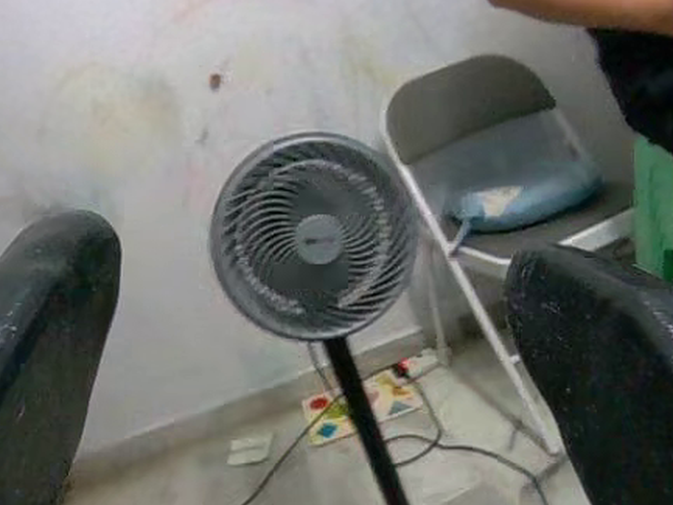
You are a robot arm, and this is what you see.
Which one is farther, camera-wise: point (507,435) or point (564,328)? -> point (507,435)
Which one is more in the foreground, point (634,106) or point (493,426)? -> point (634,106)
Say which is nearer to the lens: point (606,244) or point (501,398). -> point (606,244)
0.4 m — is point (285,263) closer than that to the camera? Write 1 for yes and 0 for no. -> 0
